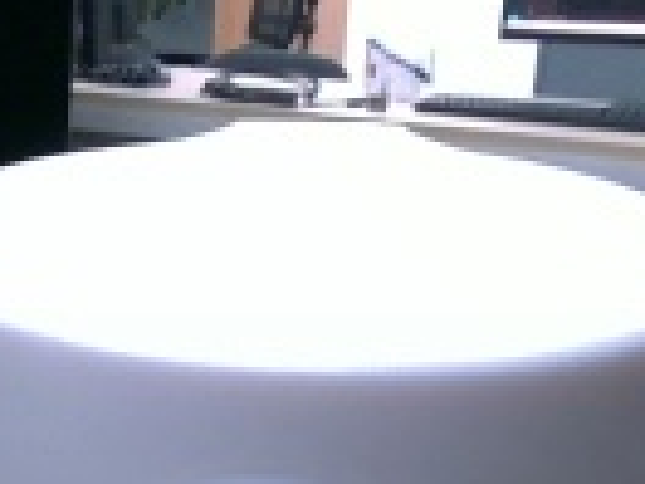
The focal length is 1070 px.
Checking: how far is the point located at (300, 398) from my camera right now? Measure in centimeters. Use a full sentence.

The distance from the camera to the point located at (300, 398) comes out to 5.7 cm.

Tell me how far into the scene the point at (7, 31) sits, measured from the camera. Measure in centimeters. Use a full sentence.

The distance from the camera to the point at (7, 31) comes out to 151.9 cm.

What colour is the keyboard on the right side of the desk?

The keyboard is black or dark grey.

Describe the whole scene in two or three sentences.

A big, smooth, overexposed white object fills most of the view. Behind it is a pale desk with a dark keyboard and other dark items, and part of a screen shows at the top right. The setting looks like an office, and the picture is blurry.

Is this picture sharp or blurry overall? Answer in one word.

Blurry

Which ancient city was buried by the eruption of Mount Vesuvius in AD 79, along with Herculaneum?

Pompeii was buried by that eruption.

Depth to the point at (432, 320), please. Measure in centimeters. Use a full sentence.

The point at (432, 320) sits 6.2 cm from the camera.

